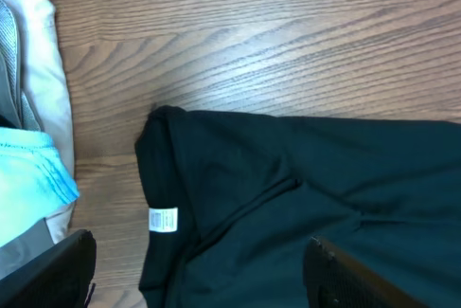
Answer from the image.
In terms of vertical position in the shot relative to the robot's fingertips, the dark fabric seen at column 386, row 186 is further up.
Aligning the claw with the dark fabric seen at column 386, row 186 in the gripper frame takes 21.5 centimetres right and 13.3 centimetres down.
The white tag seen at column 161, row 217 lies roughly 25.9 centimetres from the fingertips.
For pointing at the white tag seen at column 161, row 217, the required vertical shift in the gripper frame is down.
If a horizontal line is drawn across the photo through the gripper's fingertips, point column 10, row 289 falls below it.
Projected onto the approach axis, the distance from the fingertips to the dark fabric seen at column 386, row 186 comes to 22.3 centimetres.
